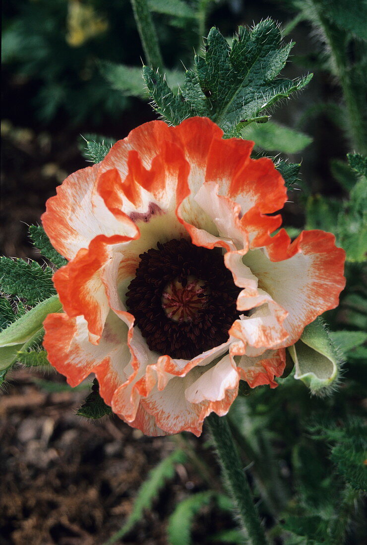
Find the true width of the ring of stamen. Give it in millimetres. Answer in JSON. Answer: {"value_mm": 45}
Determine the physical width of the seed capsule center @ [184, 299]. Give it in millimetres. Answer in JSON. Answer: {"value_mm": 20}
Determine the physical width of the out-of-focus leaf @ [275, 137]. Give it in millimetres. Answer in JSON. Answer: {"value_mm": 15}
